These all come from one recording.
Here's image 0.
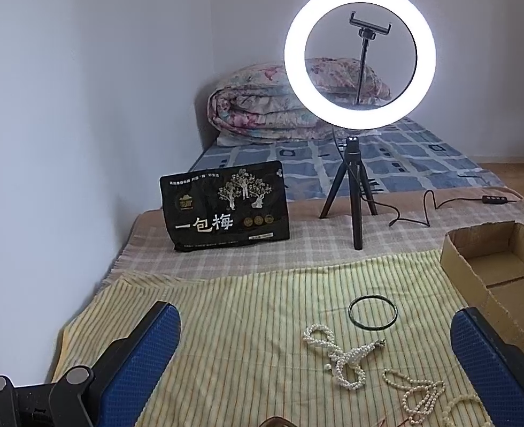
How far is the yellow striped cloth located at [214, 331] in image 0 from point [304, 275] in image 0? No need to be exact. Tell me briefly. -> That's roughly 18 cm.
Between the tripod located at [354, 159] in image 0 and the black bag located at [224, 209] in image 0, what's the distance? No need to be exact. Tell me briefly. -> Approximately 26 cm.
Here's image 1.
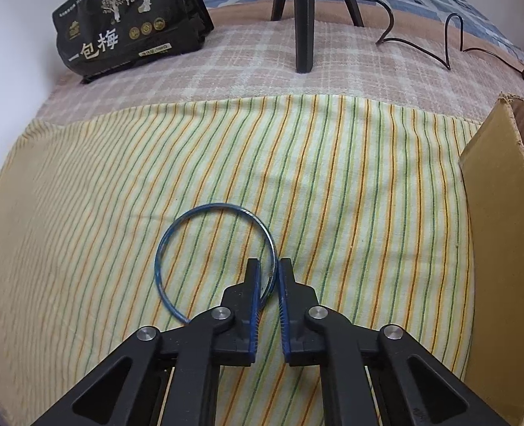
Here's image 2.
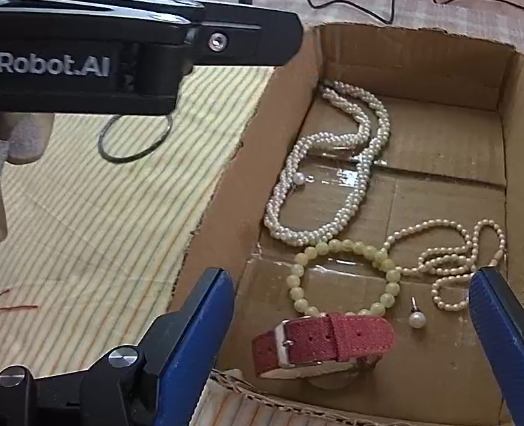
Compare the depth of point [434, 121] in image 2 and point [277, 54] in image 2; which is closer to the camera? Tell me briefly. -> Going with point [277, 54] in image 2.
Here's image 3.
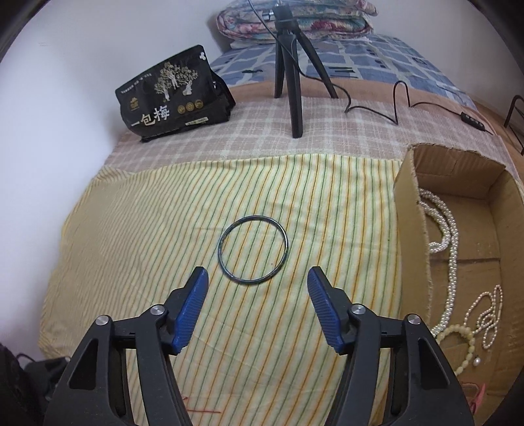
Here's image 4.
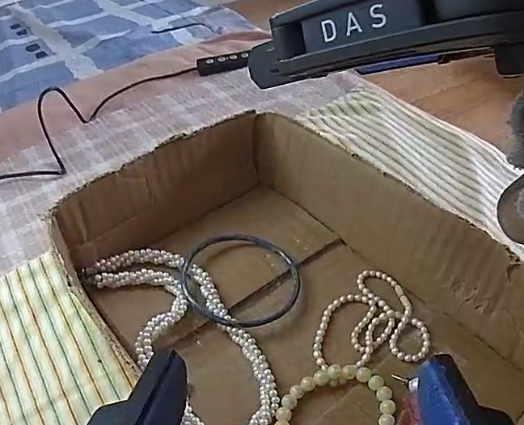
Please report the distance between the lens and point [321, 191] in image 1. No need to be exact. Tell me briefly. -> 13 cm, roughly.
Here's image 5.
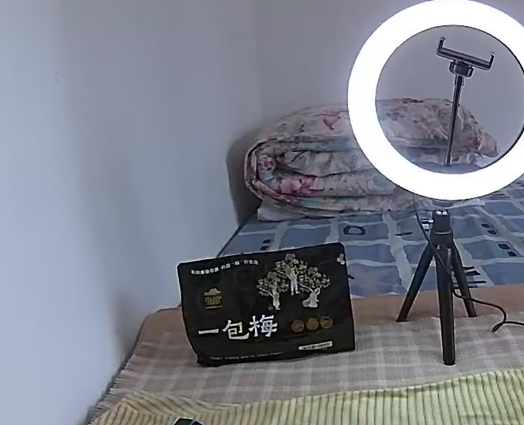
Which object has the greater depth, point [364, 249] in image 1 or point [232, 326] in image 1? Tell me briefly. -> It's point [364, 249] in image 1.
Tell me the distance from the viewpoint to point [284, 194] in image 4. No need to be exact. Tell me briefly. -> Close to 35 cm.
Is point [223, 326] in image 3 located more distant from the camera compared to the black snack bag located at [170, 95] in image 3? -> no
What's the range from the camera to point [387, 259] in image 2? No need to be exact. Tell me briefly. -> Somewhere near 23 cm.
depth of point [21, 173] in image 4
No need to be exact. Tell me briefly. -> Close to 40 cm.
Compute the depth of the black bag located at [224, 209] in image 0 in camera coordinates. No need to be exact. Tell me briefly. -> Looks like 62 cm.
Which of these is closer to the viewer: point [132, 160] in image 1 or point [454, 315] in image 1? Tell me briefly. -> Point [454, 315] in image 1 is nearer the lens.
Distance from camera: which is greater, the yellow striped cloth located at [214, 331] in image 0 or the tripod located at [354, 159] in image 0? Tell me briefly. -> The tripod is further.
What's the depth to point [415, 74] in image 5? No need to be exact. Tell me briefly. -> The camera is 167 cm from point [415, 74] in image 5.
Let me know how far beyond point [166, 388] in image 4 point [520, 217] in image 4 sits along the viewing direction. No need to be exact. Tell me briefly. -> Point [520, 217] in image 4 sits 2 cm further back.
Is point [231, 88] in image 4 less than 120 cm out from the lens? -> yes
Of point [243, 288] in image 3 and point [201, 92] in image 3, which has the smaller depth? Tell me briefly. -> Closer: point [243, 288] in image 3
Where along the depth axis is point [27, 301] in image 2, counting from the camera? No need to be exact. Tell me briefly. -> Point [27, 301] in image 2 sits about 27 cm away.
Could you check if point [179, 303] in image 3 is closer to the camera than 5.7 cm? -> no
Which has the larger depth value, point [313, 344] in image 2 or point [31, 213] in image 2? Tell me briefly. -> Point [31, 213] in image 2.
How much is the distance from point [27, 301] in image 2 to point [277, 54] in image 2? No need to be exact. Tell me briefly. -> Somewhere around 26 cm.
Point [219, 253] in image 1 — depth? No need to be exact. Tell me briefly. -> It's roughly 13 cm from the lens.
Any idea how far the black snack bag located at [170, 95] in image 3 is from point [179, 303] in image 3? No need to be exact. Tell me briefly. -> 36 cm or so.
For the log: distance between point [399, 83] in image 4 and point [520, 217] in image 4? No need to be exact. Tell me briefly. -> The distance is about 122 cm.
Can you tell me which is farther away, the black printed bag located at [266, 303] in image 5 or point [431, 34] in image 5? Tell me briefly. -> The black printed bag located at [266, 303] in image 5, I'd say.
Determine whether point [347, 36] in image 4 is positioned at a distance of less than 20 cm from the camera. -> yes
